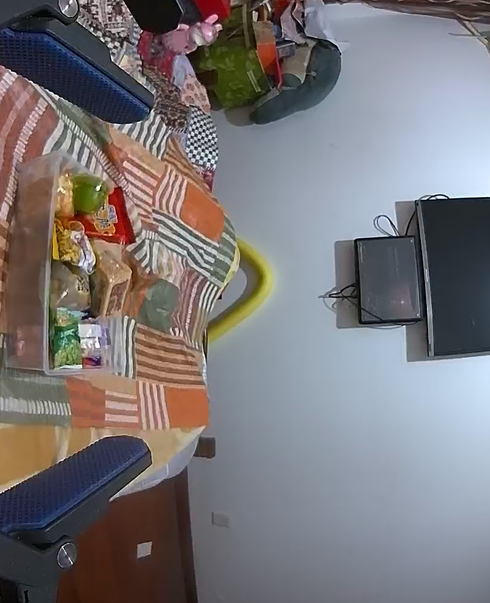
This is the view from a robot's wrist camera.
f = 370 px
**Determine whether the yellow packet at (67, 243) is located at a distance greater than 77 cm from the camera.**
no

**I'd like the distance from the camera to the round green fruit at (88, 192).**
40.4 cm or so.

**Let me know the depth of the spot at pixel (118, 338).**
55.6 cm or so.

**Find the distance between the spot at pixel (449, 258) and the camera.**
About 150.5 cm from the camera.

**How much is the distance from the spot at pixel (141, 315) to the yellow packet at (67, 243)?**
Roughly 41.8 cm in a straight line.

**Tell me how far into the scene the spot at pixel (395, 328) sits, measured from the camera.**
161.3 cm from the camera.

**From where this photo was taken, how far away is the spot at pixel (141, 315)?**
The camera is 77.6 cm from the spot at pixel (141, 315).

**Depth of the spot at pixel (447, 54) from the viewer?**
The spot at pixel (447, 54) sits about 162.5 cm away.

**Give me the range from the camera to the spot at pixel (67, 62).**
It's 7.2 cm away.

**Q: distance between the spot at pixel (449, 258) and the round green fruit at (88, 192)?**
About 156.2 cm apart.

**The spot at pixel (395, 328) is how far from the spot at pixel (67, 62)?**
approx 171.3 cm

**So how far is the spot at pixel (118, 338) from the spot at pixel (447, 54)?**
Close to 231.7 cm.

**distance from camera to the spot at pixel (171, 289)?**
About 81.7 cm from the camera.

